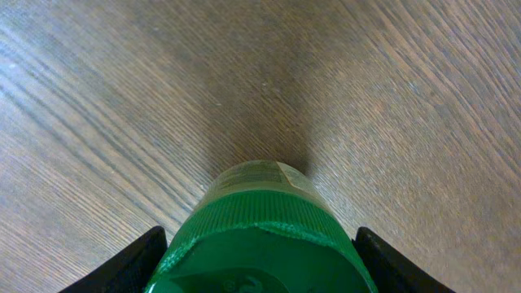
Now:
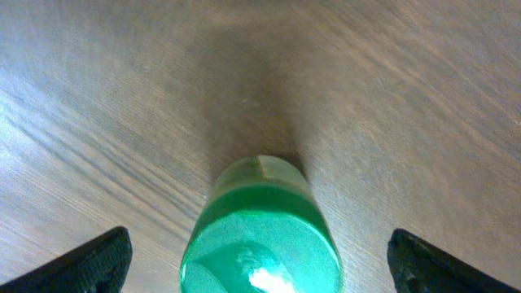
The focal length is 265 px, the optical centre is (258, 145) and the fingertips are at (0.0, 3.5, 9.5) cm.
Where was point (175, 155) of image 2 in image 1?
[174, 135]
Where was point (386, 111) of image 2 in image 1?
[414, 121]
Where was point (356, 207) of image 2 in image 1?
[364, 218]
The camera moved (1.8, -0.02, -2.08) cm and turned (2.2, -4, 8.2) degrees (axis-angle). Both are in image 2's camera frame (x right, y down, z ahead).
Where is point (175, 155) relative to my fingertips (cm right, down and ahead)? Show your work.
Same point in image 1: (174, 135)
Lens distortion: small
Without the rotation = (174, 135) rotated by (-2.2, 4, -8.2) degrees = (194, 156)
Shift in x = 194 - 175 = 19 px
Pixels from centre = 194 - 258 = -64 px
Depth = (focal length * move right - pixels from centre * move ahead) / shift = (265 * 1.8 - (-64) * (-2.08)) / 19 = (477 - 133.12) / 19 = 343.88 / 19 = 18.1 cm
Right of the camera = (x - centre x) * depth / focal length = (175 - 258) * 18.1 / 265 = -5.7 cm
Down from the camera = (y - centre y) * depth / focal length = (155 - 145) * 18.1 / 265 = 0.7 cm
Offset = (right, down, depth) - fingertips = (-5.7, 0.7, 18.1) - (0.0, 3.5, 9.5) = (-5.7, -2.8, 8.6) cm
If I closed now, would that point be between the fingertips? no
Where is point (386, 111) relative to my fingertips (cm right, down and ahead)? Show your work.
Same point in image 1: (414, 121)
Lens distortion: small
Without the rotation = (414, 121) rotated by (-2.2, 4, -8.2) degrees = (435, 106)
Shift in x = 435 - 386 = 49 px
Pixels from centre = 435 - 258 = 177 px
Depth = (focal length * move right - pixels from centre * move ahead) / shift = (265 * 1.8 - 177 * (-2.08)) / 49 = (477 - (-368.16)) / 49 = 845.16 / 49 = 17.2 cm
Right of the camera = (x - centre x) * depth / focal length = (386 - 258) * 17.2 / 265 = 8.3 cm
Down from the camera = (y - centre y) * depth / focal length = (111 - 145) * 17.2 / 265 = -2.2 cm
Offset = (right, down, depth) - fingertips = (8.3, -2.2, 17.2) - (0.0, 3.5, 9.5) = (8.3, -5.7, 7.7) cm
If I closed now, would that point be between the fingertips? no
